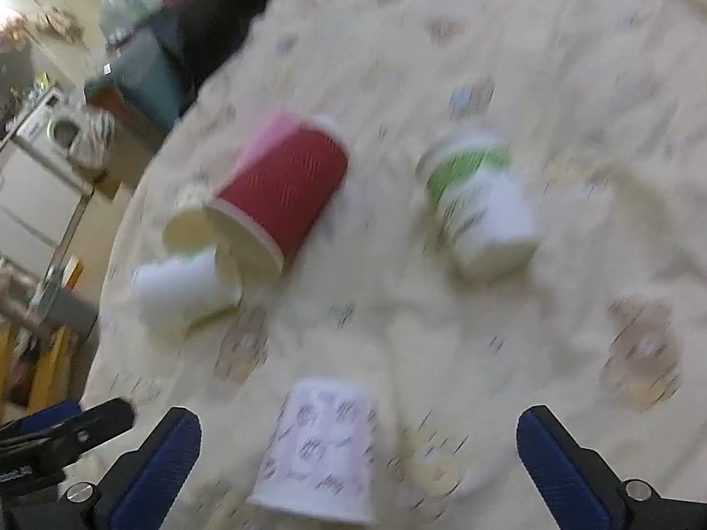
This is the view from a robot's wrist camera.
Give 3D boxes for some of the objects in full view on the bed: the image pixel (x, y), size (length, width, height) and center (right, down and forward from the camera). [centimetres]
white paper cup: [317, 463], [7.4, 5.1, 6.6], [-1.1, 10.1, 19.0] cm
white paper cup: [488, 226], [8.0, 6.1, 6.4], [8.3, -3.9, 24.6] cm

